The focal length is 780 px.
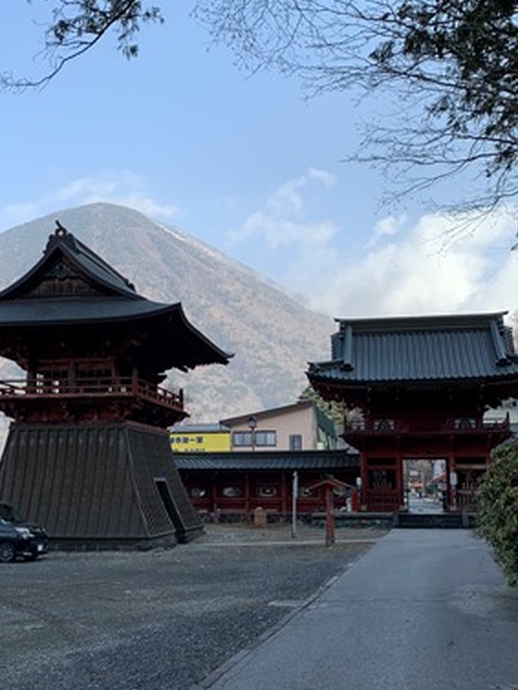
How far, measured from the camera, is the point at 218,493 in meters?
34.7

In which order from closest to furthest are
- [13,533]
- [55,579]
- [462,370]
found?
[55,579], [13,533], [462,370]

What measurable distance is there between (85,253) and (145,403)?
20.6ft

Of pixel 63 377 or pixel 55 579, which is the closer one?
pixel 55 579

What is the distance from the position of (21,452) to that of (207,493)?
12454 mm

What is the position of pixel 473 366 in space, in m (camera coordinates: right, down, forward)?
(8.33, 0.91, 31.00)

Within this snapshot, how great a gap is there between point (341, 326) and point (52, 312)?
14.5 m

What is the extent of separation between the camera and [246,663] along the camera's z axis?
675 centimetres

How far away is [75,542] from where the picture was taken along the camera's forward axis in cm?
2248

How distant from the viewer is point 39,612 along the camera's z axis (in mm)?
10755

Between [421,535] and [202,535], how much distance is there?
772cm

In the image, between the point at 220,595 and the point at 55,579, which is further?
the point at 55,579

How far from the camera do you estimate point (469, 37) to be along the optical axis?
5208 millimetres

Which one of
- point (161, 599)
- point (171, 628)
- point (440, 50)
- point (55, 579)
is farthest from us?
point (55, 579)

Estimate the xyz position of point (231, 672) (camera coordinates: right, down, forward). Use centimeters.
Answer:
(-23, 276, 639)

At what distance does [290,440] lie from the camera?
50871 mm

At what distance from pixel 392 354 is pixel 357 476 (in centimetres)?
548

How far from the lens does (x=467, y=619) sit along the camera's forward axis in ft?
29.5

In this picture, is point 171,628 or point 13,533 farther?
point 13,533

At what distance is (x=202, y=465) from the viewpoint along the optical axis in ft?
111

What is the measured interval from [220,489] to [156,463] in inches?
361

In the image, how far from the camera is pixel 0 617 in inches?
405

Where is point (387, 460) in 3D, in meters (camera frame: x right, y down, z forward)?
(5.14, 4.70, 31.54)
